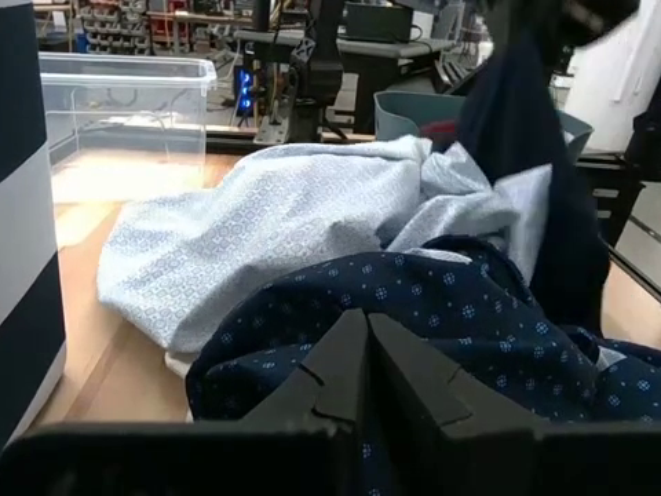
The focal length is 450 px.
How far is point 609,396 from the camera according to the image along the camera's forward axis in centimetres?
18.9

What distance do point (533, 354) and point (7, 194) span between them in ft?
0.770

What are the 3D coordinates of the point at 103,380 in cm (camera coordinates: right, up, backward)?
(-14.4, -8.4, -27.9)

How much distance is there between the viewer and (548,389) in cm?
17.7

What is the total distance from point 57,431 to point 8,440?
250 mm

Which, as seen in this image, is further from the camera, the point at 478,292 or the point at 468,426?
the point at 478,292

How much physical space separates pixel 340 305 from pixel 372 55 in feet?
3.413

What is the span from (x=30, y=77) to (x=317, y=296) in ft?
0.562

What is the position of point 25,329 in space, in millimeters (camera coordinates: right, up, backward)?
(-158, -42, -226)

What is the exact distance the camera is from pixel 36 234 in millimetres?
227

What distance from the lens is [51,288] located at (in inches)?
9.96

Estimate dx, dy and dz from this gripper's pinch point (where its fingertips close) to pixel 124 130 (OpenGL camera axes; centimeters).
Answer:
(-25.4, 16.0, -41.8)

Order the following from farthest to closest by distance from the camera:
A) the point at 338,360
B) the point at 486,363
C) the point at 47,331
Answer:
1. the point at 47,331
2. the point at 486,363
3. the point at 338,360

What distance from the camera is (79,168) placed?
513 mm

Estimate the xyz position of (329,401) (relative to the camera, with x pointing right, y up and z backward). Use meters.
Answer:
(0.000, -0.022, -0.063)

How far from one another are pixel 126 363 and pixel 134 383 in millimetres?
19

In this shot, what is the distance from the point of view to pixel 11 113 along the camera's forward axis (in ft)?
0.633

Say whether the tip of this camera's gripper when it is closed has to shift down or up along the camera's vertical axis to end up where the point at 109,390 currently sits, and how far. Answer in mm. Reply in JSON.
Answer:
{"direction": "down", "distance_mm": 69}

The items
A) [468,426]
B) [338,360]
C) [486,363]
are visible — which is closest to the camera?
[468,426]

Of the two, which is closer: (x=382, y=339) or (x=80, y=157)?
(x=382, y=339)

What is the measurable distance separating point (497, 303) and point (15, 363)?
234 mm

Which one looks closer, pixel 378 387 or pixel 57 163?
pixel 378 387

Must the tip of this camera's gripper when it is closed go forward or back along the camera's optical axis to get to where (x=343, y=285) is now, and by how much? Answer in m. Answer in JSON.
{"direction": "forward", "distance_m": 0.071}

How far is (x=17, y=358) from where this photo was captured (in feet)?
0.726

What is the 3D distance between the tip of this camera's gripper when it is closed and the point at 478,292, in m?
0.097

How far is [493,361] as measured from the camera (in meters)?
0.172

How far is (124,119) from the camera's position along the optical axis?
0.520 metres
